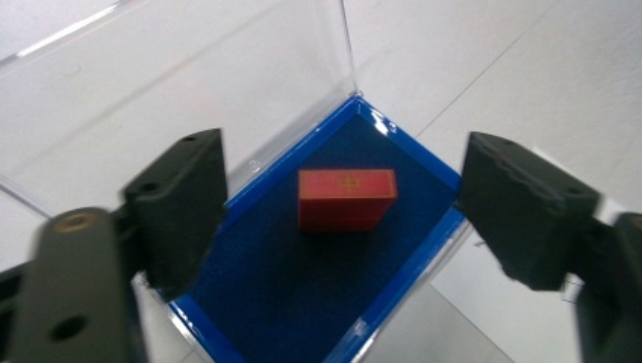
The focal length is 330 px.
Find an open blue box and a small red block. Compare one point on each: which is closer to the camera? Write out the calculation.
Open blue box: pixel (250, 301), depth ≈ 13.1 cm
Small red block: pixel (347, 198), depth ≈ 10.9 cm
Depths: 10.9 < 13.1
Answer: small red block
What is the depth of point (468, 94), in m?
0.20
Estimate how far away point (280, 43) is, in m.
0.21
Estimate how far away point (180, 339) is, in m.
0.14
